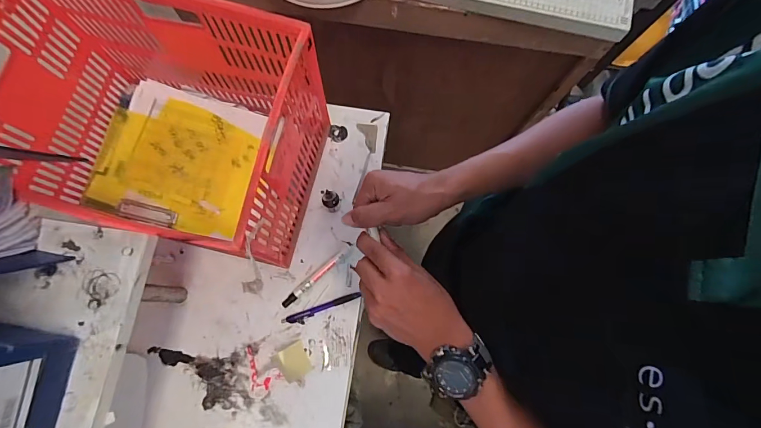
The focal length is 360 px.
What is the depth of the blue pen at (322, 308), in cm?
58.7
